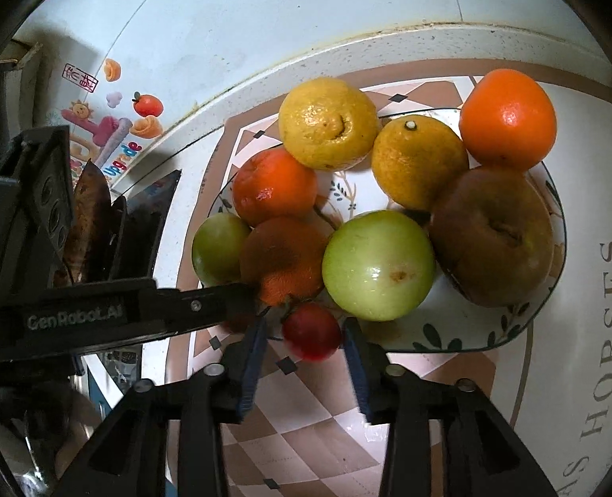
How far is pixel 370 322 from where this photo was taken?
0.435 feet

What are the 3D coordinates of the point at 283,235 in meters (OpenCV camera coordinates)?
(-0.012, -0.007, 0.135)

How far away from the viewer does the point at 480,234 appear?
76mm

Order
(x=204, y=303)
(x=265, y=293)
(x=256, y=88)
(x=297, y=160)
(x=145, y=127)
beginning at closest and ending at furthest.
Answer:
(x=204, y=303), (x=265, y=293), (x=297, y=160), (x=256, y=88), (x=145, y=127)

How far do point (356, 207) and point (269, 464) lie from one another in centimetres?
22.1

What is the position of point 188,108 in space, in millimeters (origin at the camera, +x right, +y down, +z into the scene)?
(-186, -226, 311)

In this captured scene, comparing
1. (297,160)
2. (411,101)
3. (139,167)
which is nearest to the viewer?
(297,160)

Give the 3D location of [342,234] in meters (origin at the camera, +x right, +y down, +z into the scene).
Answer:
(0.017, -0.007, 0.111)

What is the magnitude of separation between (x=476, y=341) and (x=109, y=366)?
581mm

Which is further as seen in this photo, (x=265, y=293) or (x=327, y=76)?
(x=327, y=76)

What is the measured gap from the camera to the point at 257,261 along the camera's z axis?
0.133 metres

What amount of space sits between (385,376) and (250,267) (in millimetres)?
92

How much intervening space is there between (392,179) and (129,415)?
5.96 inches

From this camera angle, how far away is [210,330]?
218 millimetres

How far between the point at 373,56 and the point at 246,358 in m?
0.295

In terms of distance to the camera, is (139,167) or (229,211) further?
(139,167)

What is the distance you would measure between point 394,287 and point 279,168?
0.105 m

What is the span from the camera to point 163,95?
27.5cm

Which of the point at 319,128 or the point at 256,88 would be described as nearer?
the point at 319,128

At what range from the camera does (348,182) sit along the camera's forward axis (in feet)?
0.590

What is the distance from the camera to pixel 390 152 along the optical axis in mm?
113

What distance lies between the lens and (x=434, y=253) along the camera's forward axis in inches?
3.85

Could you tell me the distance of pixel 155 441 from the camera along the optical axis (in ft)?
0.143
